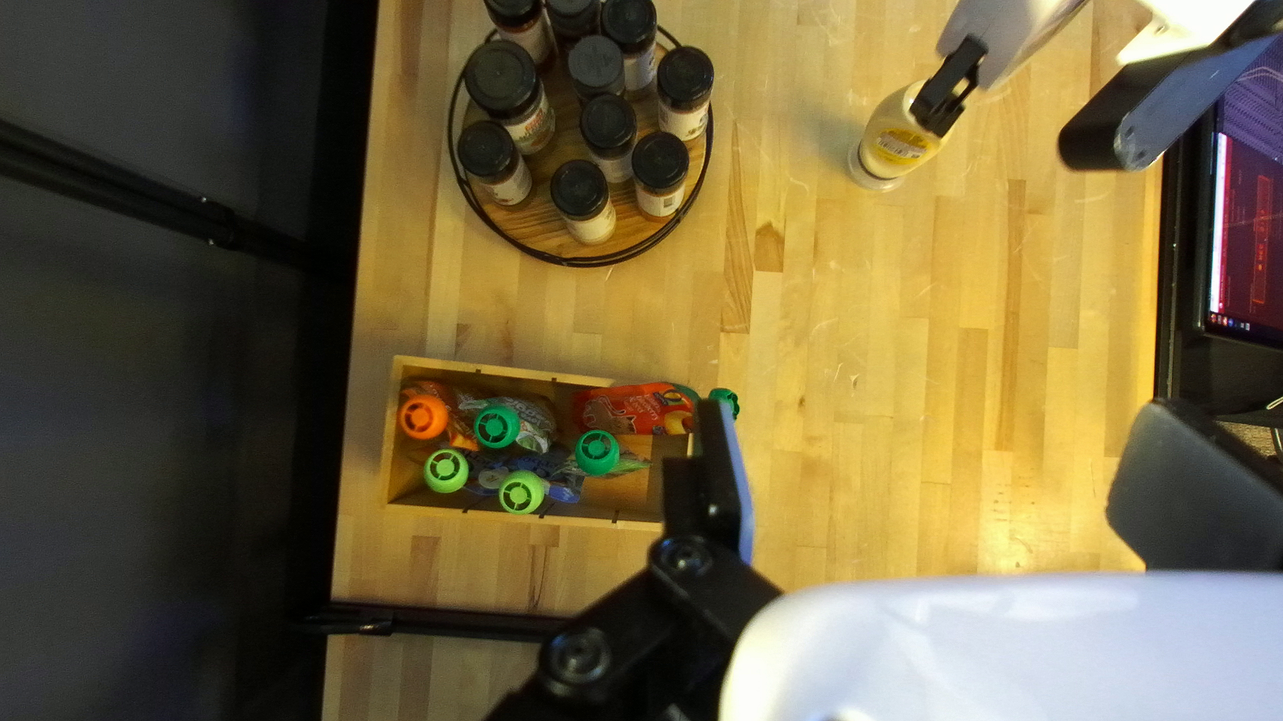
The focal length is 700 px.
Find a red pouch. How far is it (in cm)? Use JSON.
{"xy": [635, 405], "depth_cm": 58.6}
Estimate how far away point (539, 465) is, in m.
0.552
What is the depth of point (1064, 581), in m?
0.080
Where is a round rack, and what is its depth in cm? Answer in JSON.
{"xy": [568, 258], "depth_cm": 65.0}
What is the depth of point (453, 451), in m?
0.521
